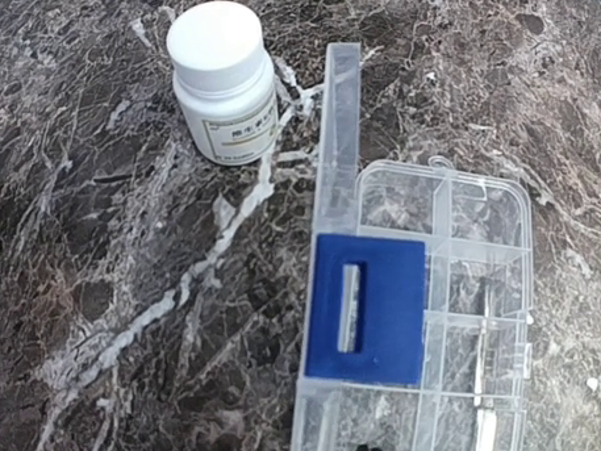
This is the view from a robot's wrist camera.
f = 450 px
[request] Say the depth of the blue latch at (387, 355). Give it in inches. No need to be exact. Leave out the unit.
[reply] 3
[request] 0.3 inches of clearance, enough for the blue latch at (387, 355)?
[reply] No
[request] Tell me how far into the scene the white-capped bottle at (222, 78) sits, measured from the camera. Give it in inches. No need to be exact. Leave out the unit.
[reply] 5
